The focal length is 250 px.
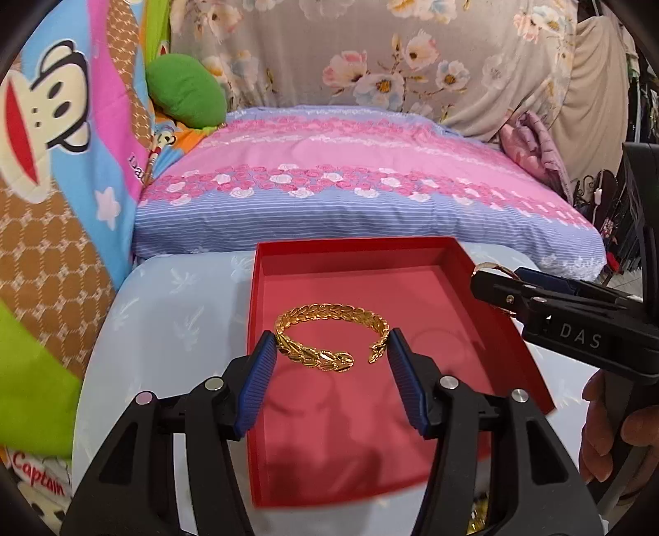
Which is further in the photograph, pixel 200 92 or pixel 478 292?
pixel 200 92

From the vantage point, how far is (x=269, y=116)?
2.567 ft

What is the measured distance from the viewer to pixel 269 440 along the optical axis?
0.523 ft

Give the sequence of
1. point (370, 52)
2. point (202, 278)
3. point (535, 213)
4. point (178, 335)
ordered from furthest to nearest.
1. point (370, 52)
2. point (535, 213)
3. point (202, 278)
4. point (178, 335)

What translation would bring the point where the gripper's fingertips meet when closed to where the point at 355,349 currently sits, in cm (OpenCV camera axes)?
(2.5, 4.2, 9.8)

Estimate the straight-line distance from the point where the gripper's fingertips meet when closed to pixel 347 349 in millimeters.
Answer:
107

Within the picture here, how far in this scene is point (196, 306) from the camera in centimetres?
25.2

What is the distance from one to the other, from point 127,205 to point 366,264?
1.216ft

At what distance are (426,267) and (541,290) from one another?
8.79 inches

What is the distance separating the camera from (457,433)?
0.049 m

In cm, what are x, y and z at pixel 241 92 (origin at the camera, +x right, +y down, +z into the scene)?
(-36.1, -71.1, 80.8)

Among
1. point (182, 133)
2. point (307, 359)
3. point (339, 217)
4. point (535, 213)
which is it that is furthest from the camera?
point (182, 133)

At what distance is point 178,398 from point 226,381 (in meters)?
0.020

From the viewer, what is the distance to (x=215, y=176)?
0.402m

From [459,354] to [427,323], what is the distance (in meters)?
0.049

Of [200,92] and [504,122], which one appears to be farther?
[504,122]

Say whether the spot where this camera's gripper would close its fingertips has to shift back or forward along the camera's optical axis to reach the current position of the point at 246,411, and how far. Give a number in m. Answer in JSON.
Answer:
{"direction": "back", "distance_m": 0.062}

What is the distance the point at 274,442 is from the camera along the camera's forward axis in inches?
6.25

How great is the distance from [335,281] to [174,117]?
68.8 centimetres

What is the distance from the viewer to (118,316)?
224mm

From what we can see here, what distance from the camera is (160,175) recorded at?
0.410 metres

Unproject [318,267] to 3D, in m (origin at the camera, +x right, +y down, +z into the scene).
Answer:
(-0.013, 0.000, 0.291)

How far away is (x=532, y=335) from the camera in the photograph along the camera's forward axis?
80 millimetres

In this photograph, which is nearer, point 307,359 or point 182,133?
point 307,359

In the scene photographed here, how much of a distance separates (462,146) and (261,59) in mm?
853

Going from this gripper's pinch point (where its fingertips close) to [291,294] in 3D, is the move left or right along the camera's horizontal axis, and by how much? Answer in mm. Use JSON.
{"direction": "left", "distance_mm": 41}

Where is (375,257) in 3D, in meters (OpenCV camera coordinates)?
(0.054, -0.012, 0.295)
